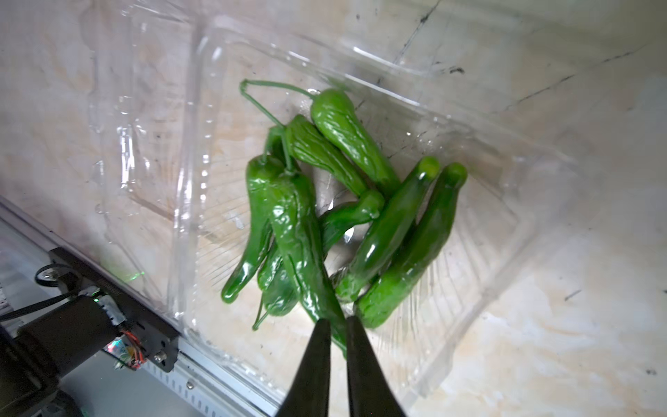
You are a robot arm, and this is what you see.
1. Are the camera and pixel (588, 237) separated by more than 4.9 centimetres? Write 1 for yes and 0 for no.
1
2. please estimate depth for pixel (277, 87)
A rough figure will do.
The depth is 14 centimetres.
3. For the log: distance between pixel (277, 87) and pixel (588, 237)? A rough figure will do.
Roughly 18 centimetres.
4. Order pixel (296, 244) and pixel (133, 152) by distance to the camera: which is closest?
Pixel (296, 244) is nearer.
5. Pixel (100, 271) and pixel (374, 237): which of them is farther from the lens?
Pixel (100, 271).
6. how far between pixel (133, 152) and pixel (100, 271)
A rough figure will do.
About 18 centimetres apart.
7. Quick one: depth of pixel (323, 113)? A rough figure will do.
It's roughly 10 centimetres from the lens.
